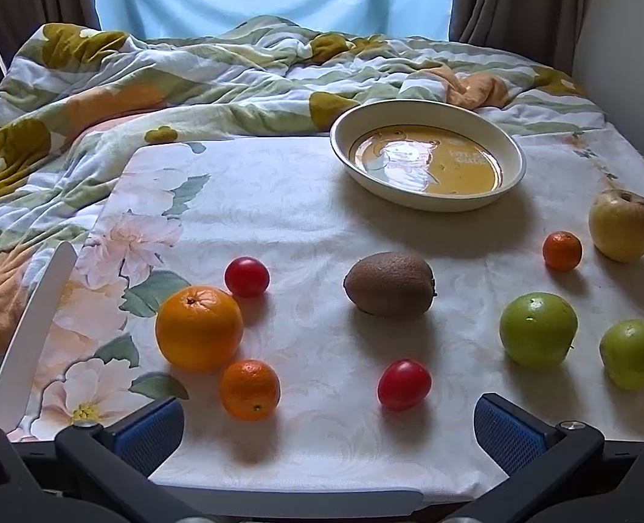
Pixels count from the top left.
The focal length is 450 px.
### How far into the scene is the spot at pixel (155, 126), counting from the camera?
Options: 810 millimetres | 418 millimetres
810 millimetres

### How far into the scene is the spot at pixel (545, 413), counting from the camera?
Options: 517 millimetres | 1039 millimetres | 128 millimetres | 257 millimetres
257 millimetres

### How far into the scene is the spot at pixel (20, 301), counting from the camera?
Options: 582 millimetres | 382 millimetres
582 millimetres

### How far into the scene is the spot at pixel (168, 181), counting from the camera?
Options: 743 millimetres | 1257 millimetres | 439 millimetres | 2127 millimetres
439 millimetres

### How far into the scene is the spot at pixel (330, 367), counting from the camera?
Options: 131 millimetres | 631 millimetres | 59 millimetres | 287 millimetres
287 millimetres

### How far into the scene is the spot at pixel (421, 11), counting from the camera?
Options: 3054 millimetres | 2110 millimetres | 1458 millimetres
1458 millimetres

